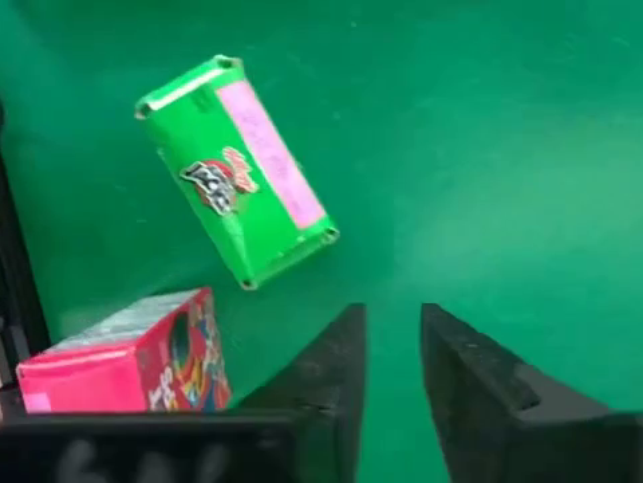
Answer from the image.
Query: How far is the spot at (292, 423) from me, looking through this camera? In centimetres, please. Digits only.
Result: 4
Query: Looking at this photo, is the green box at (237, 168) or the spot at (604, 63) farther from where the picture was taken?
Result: spot at (604, 63)
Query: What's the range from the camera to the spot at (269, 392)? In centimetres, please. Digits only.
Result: 6
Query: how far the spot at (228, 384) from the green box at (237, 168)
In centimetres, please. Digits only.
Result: 18
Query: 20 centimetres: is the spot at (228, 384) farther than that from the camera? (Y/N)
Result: Y.
